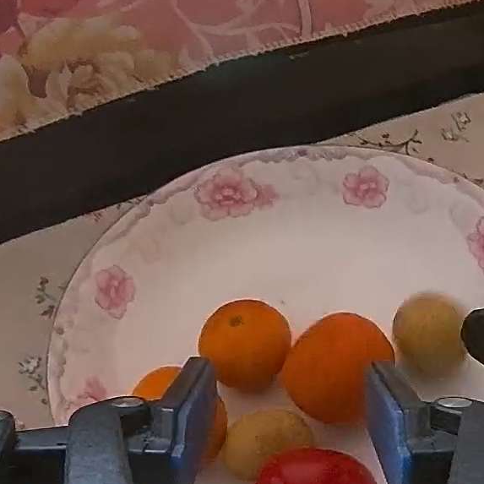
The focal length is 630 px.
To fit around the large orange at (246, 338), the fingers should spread 3.0 cm.
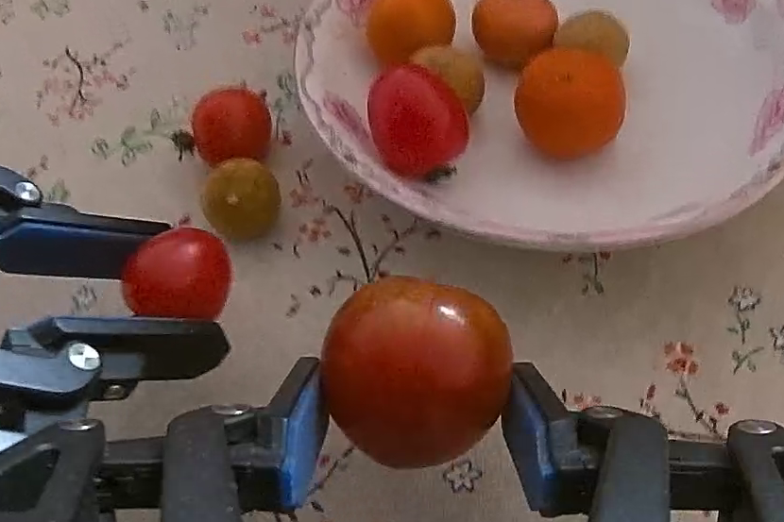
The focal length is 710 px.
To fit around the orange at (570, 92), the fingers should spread 3.5 cm.
